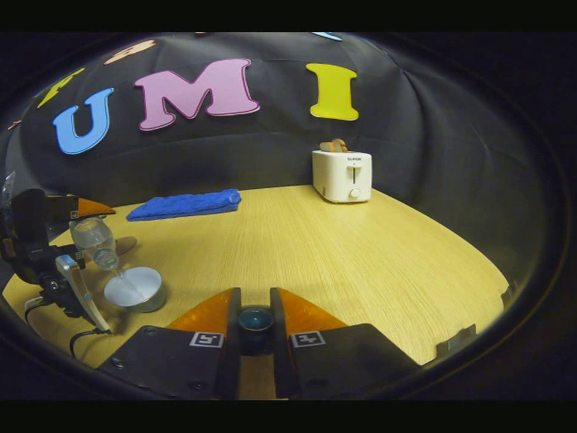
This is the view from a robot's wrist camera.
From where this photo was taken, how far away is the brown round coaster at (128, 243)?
34 cm from the camera.
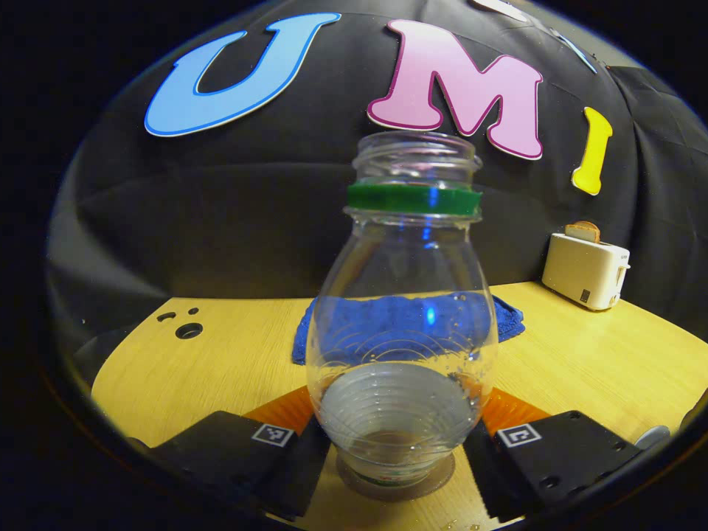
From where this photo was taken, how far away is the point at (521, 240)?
43 cm from the camera.
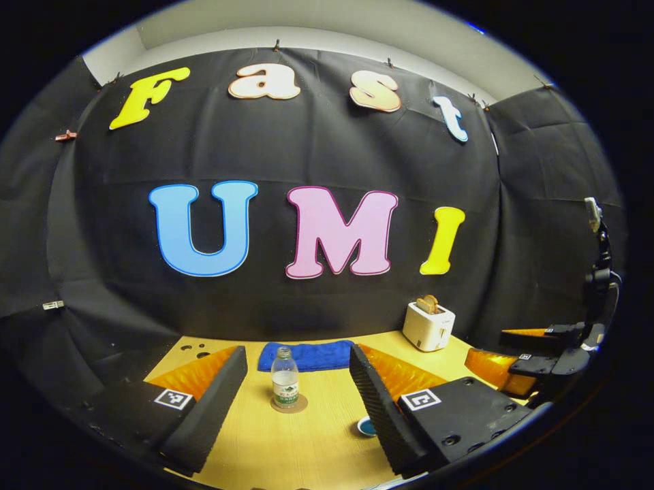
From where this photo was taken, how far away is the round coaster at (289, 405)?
40 cm from the camera.
